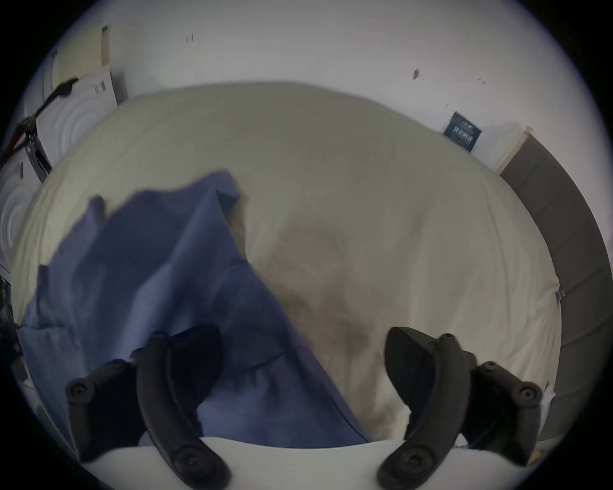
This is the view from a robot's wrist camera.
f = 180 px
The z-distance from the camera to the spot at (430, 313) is 108 millimetres.
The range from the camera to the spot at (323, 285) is 102 millimetres.
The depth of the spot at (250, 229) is 108 millimetres.
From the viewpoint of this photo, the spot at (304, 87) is 253 millimetres away.
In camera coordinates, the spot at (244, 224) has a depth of 108 millimetres.
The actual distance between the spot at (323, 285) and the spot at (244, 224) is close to 61 millimetres.
